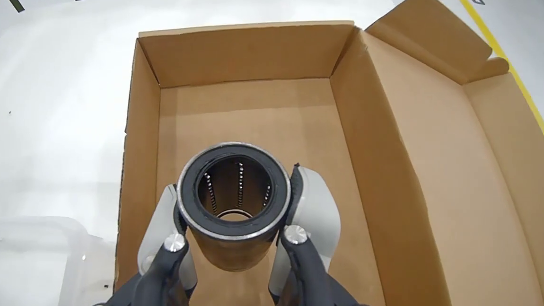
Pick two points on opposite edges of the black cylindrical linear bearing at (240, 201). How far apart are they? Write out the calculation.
True span ≈ 5.0 cm
Edges: (191, 229), (288, 175)
Span in pixels = sqrt((288 - 191)^2 + (229 - 175)^2) = 111 px
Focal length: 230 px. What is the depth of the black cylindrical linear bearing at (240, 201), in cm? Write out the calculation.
Depth = focal length * true span / span in pixels = 230 * 5.0 / 111 = 10.4 cm
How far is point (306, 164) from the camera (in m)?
0.230
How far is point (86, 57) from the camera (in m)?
0.281
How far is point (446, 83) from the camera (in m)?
0.252
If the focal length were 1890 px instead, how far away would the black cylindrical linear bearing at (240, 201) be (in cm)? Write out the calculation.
Depth = focal length * true span / span in pixels = 1890 * 5.0 / 111 = 85.1 cm
